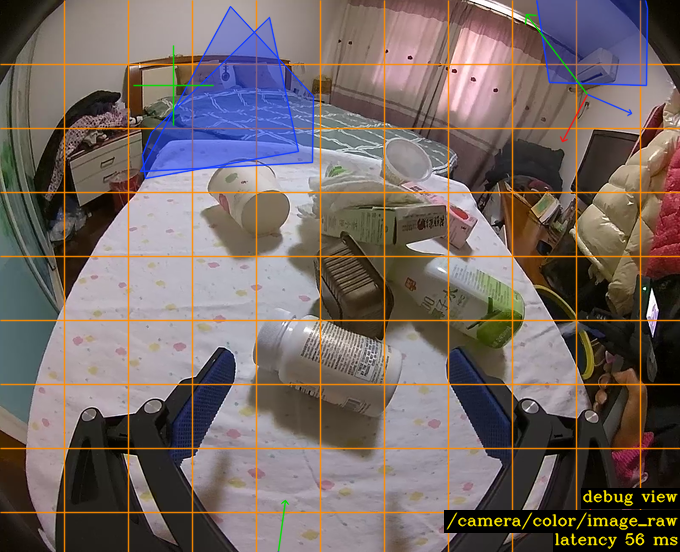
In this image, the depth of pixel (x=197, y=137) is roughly 109.6 centimeters.
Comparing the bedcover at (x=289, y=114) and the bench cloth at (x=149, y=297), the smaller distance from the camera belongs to the bench cloth.
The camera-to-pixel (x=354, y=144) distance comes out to 127.6 centimeters.
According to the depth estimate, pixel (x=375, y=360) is 14.2 centimeters from the camera.
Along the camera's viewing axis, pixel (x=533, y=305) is 30.9 centimeters out.
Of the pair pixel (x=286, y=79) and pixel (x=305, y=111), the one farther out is pixel (x=286, y=79).
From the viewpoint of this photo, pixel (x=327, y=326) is 15.4 centimeters away.
